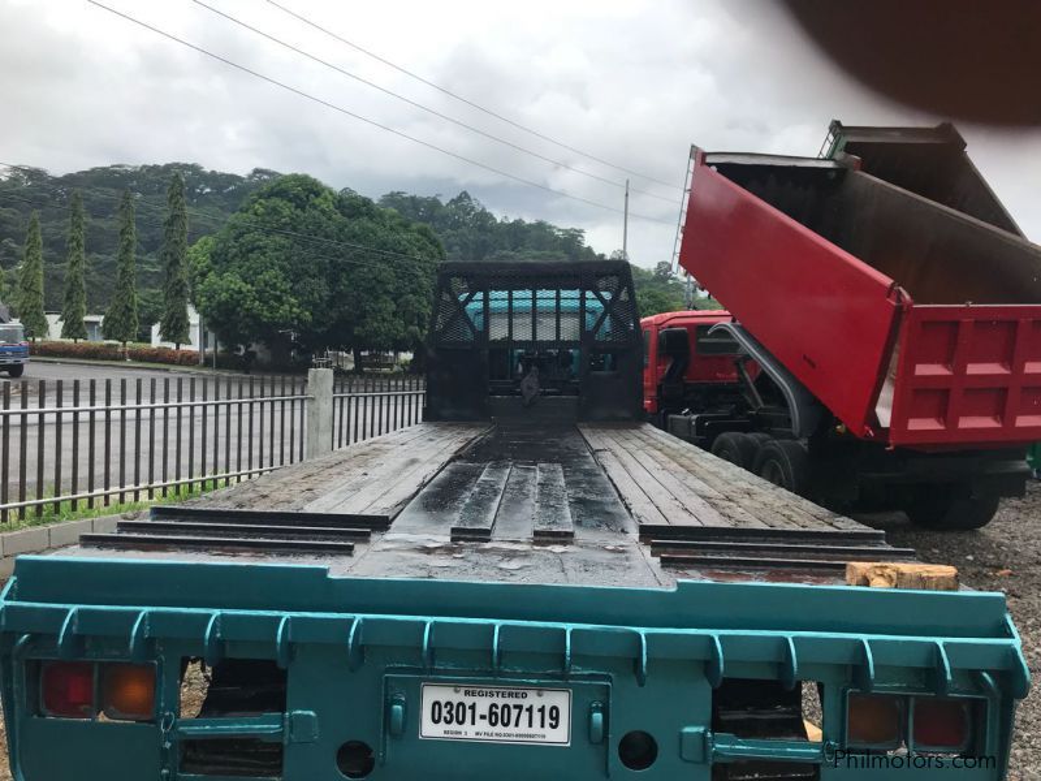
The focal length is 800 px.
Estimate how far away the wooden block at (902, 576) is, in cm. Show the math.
Edges: (845, 573), (958, 578)
Real size ≈ 25.7 cm
Size in the image = √((958 - 845)² + (578 - 573)²) = 113 px
Distance = focal length × real size / size in the image = 800 × 25.7 / 113 = 181.9 cm
